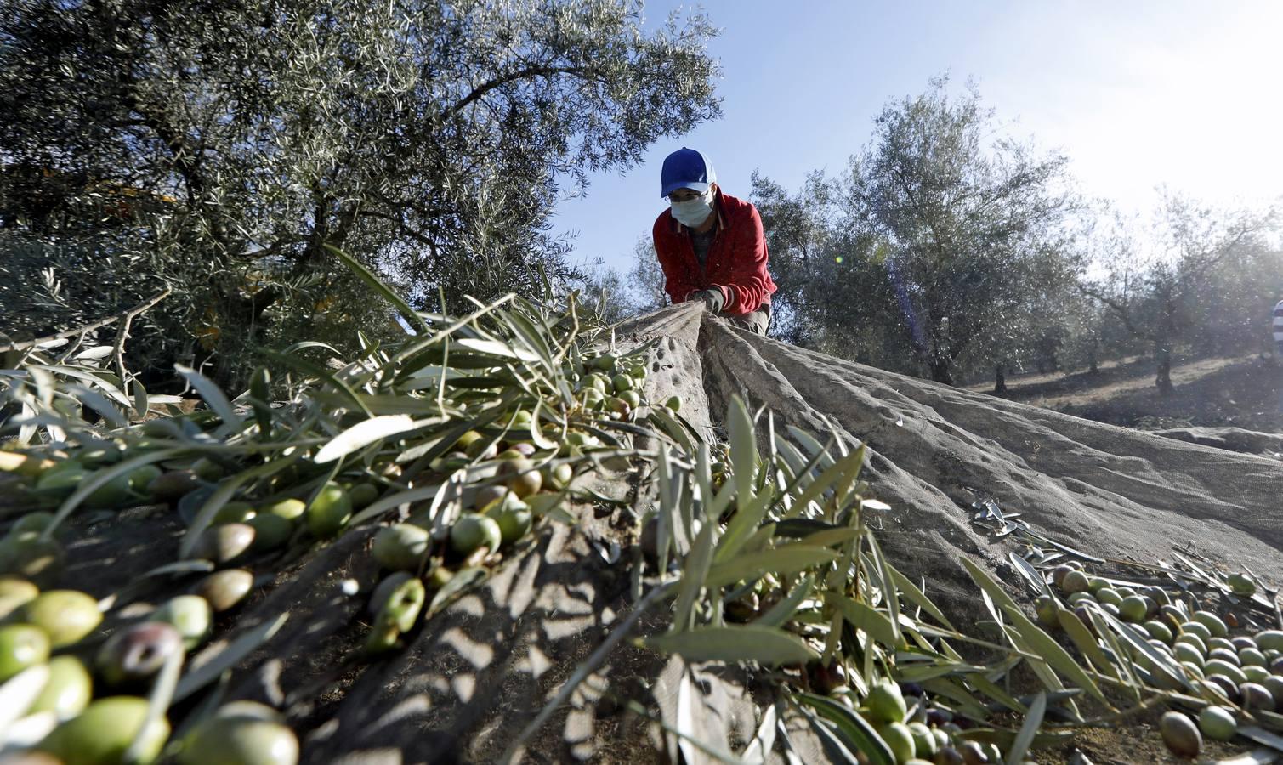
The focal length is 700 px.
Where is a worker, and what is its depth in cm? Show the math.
Pixel: (711, 244)
Edges: (670, 154), (760, 334)
Apparent span = √((760 − 670)² + (334 − 154)²) = 201 px
Real span ≈ 80.0 cm
Distance from the camera = focal length × real span / apparent span = 700 × 80.0 / 201 = 278.6 cm
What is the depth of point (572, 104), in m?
4.13
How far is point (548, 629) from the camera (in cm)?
74.6
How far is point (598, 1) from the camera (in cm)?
399.7
